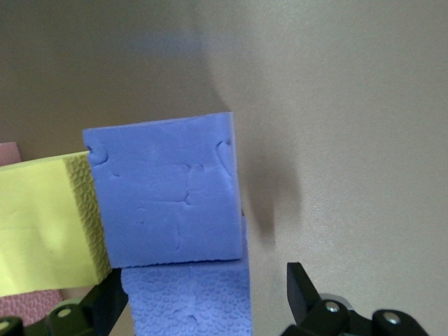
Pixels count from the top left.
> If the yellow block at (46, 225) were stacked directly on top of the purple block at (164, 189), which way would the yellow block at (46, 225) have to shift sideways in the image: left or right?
Right.
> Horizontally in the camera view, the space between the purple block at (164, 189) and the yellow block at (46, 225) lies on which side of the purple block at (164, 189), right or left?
Left.
